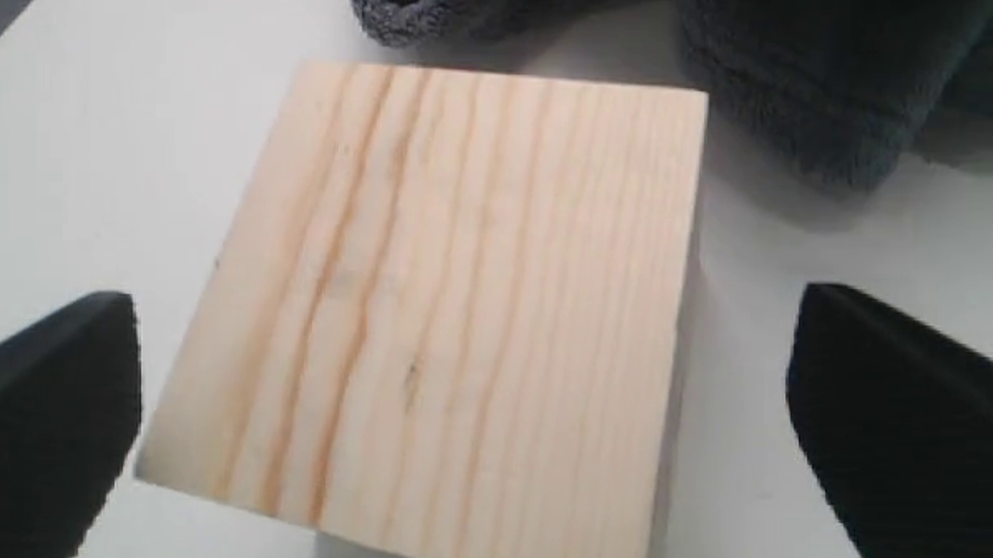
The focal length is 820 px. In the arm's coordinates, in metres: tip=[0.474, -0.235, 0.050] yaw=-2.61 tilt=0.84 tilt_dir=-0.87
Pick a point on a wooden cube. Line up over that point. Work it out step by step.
Wooden cube: pixel (462, 299)
Spot straight below the gripper: (472, 381)
Offset right in the image ≈ -0.002 m
Offset up in the image ≈ 0.013 m
Image right, in the arm's axes = (cos(yaw), sin(yaw)) = (cos(-2.61), sin(-2.61)) = (-0.862, -0.507)
Image up, in the arm's axes = (-sin(yaw), cos(yaw)) = (0.507, -0.862)
Move = offset right · image right + offset up · image up = -0.002 · (-0.862, -0.507) + 0.013 · (0.507, -0.862) = (0.008, -0.010) m
Goal = tip + move = (0.474, -0.235) + (0.008, -0.010) = (0.482, -0.245) m
Distance to move = √(0.008² + (-0.010)²) = 0.013 m
Lined up to begin with (within 0.02 m)? 0.013 < 0.02, so yes
